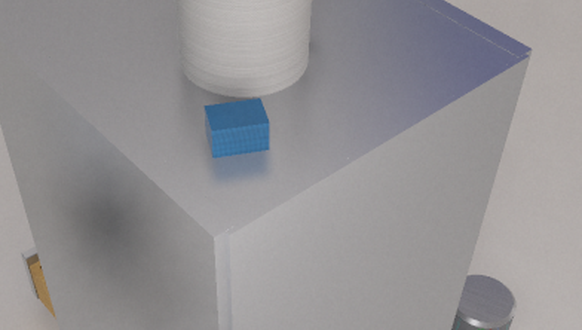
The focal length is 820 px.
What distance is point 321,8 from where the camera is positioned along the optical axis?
0.61m

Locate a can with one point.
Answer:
(478, 327)

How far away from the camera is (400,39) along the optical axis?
57.9 centimetres

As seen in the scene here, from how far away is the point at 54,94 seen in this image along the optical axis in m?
0.53

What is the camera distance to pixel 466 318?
0.87 metres

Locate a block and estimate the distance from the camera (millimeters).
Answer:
(236, 128), 471 millimeters
